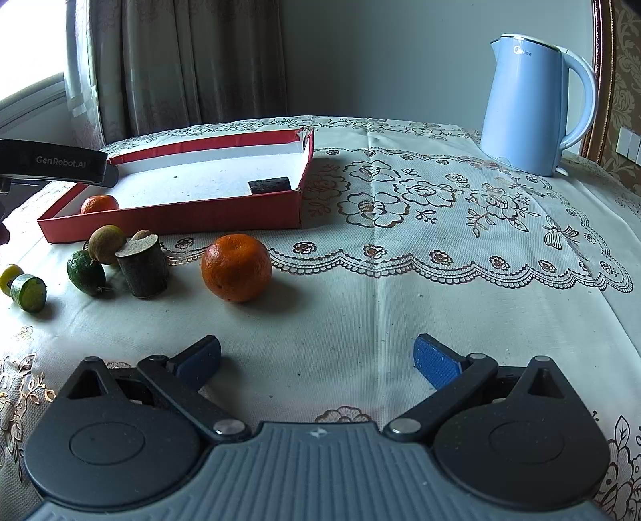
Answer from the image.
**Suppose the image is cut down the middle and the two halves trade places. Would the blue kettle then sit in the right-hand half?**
No.

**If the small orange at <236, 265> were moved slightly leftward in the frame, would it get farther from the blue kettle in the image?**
Yes.

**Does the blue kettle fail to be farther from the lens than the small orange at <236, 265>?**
No.

